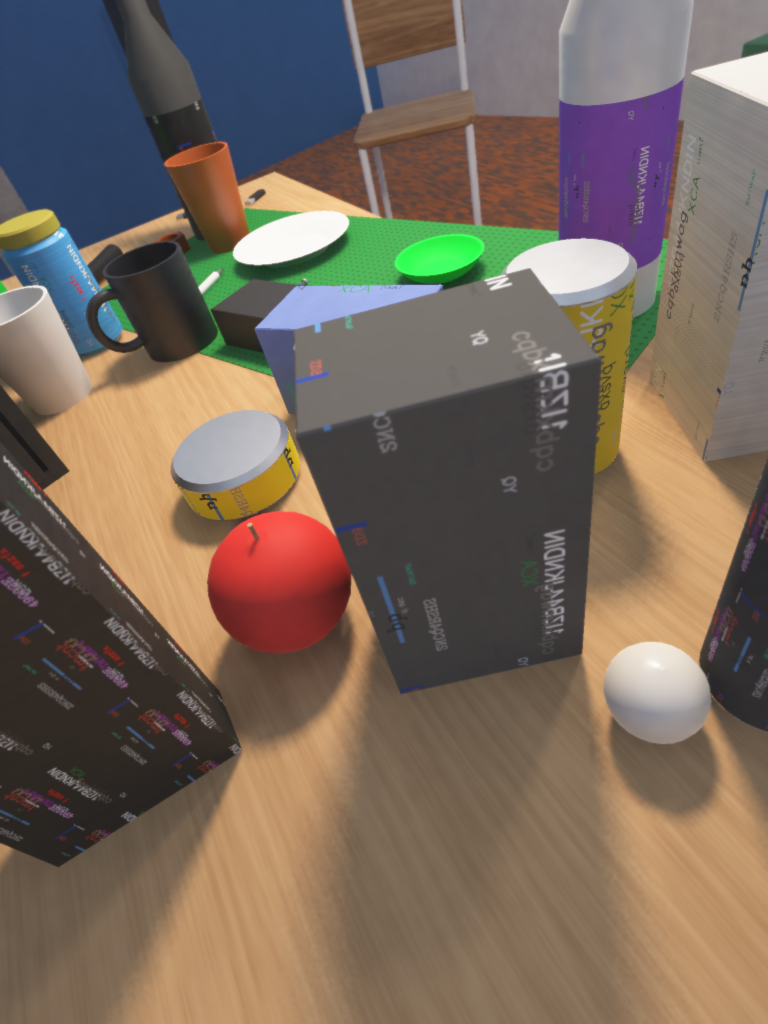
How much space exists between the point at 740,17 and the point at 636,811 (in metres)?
3.414

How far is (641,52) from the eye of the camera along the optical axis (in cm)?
33.9

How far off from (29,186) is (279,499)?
3.679 meters

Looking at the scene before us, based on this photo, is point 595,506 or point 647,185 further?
point 647,185

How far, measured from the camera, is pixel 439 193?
2828 mm

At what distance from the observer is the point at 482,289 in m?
0.203

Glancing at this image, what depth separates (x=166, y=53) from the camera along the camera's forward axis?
673 mm

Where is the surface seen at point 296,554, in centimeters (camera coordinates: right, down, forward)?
(-4.1, 2.0, 27.3)

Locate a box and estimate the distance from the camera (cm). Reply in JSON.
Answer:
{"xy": [457, 472], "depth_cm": 18.5}

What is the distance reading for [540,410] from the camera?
0.172 metres

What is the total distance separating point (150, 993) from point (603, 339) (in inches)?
13.26

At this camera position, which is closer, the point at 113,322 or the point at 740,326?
the point at 740,326

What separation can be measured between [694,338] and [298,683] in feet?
0.947

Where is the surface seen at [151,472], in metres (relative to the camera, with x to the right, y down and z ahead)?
(-0.182, -0.031, 0.454)

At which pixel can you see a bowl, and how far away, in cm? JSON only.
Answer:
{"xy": [440, 258], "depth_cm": 59.9}

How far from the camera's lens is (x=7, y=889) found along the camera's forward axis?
25.7 cm

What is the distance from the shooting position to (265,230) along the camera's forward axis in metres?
0.740

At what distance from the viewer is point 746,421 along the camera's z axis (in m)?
0.322

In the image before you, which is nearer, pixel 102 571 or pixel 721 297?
pixel 102 571
